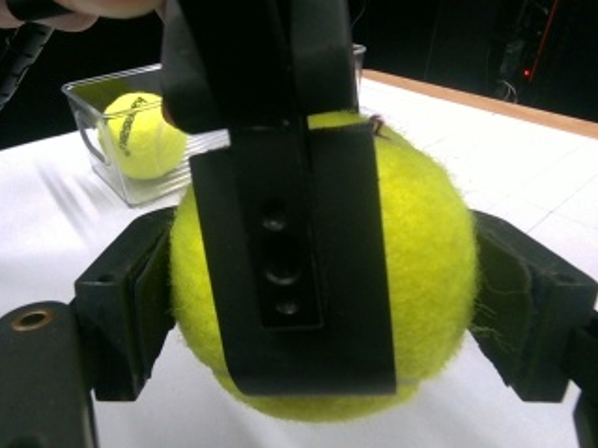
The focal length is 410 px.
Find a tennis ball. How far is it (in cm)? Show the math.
Location: (146, 140)
Endpoints: (115, 99), (166, 171)
Size in pixels = √((166 - 115)² + (171 - 99)²) = 88 px
Actual size ≈ 6.5 cm
Distance from the camera = focal length · actual size / size in pixels = 410 · 6.5 / 88 = 30.3 cm
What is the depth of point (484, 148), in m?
0.358
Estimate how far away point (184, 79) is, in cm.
4.3
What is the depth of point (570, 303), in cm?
6.3
